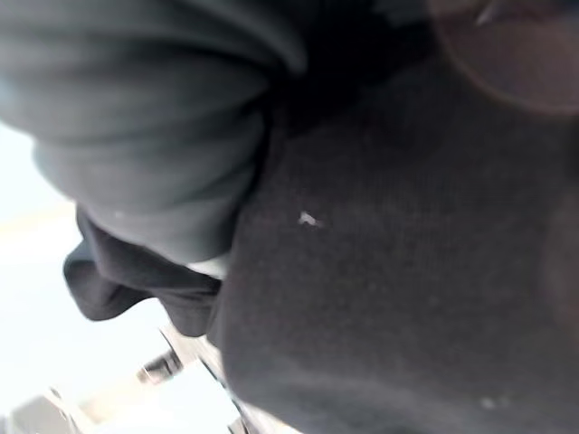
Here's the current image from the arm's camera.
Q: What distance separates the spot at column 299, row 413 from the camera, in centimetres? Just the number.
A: 8.0
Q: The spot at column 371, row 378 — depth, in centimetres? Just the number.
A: 6.6
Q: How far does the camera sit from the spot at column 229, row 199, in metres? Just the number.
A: 0.073
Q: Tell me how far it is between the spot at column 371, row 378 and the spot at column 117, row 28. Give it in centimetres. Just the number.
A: 8.6
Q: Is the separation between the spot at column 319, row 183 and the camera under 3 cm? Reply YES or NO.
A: NO.
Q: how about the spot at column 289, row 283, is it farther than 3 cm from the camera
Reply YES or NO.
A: YES.
